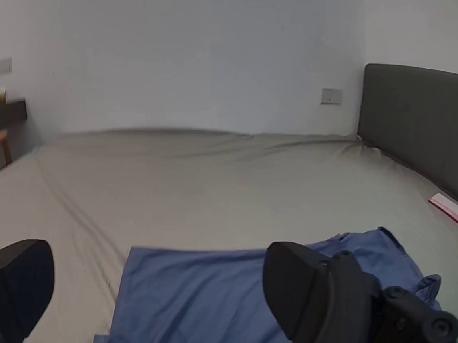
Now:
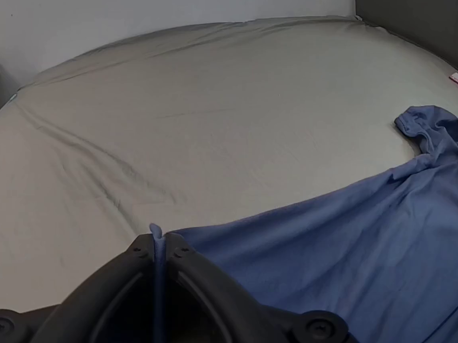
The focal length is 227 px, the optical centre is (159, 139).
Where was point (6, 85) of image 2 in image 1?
[30, 134]
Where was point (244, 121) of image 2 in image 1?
[217, 240]
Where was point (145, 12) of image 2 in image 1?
[167, 109]
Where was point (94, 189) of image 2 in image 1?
[93, 265]
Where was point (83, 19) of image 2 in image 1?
[113, 100]
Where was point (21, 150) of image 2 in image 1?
[37, 209]
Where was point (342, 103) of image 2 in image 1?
[304, 236]
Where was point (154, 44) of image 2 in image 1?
[167, 142]
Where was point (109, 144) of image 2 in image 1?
[111, 232]
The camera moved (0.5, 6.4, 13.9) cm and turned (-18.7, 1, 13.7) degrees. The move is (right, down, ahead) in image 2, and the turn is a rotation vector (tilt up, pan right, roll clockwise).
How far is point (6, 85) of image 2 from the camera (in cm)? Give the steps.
Same point in image 1: (30, 134)
Lens distortion: too large to triangulate
Depth by eye ≈ 122.5 cm
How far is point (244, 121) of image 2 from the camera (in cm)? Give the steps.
Same point in image 1: (217, 240)
Lens distortion: too large to triangulate
Depth by eye ≈ 38.9 cm
